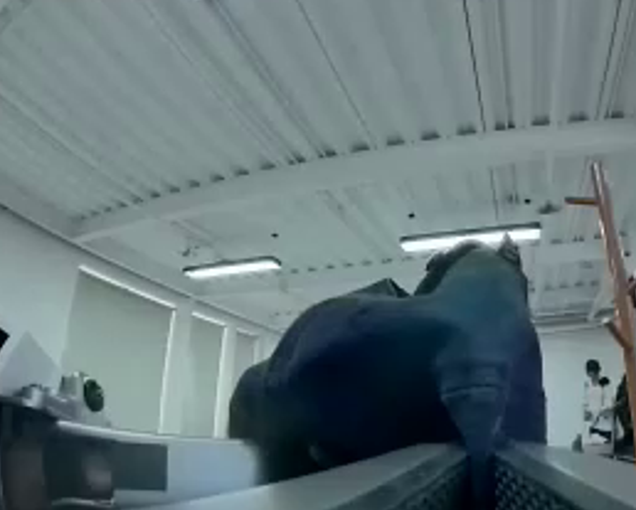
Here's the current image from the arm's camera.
Operator: Less than 0.7 ft from the camera: is that where the rack at (624, 316) is?
(1) Yes
(2) No
Robot: 2
Operator: Please report the distance between the lens and the spot at (274, 171).
(1) 5.1 ft
(2) 10.0 ft
Robot: 2
Operator: Calculate the distance from the rack at (624, 316) to the spot at (447, 131).
(1) 6.8 ft
(2) 13.2 ft
Robot: 1
Operator: please estimate depth for the spot at (541, 183)
(1) 12.5 ft
(2) 8.5 ft
Robot: 2
